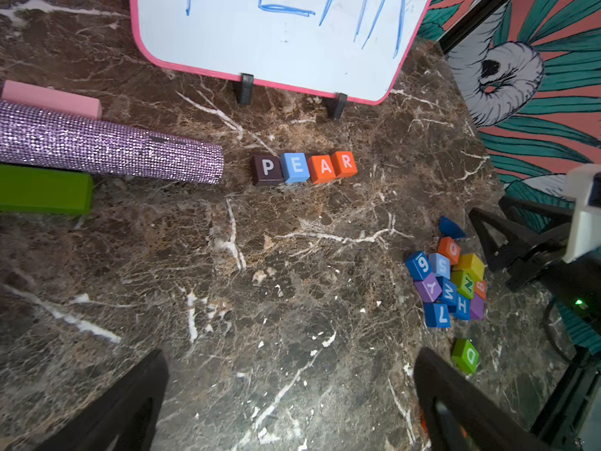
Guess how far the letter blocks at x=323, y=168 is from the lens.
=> It's about 31.9 cm away.
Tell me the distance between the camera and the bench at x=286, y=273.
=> The depth is 27.4 cm.
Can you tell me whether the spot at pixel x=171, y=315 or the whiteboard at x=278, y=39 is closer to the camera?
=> It's the spot at pixel x=171, y=315.
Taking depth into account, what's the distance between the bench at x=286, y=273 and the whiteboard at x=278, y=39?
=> Best guess: 24.2 cm.
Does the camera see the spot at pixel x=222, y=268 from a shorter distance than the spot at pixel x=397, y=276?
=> Yes.
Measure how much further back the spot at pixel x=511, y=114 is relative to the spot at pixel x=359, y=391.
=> Estimated 30.9 cm.
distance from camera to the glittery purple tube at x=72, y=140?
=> About 17.6 cm.
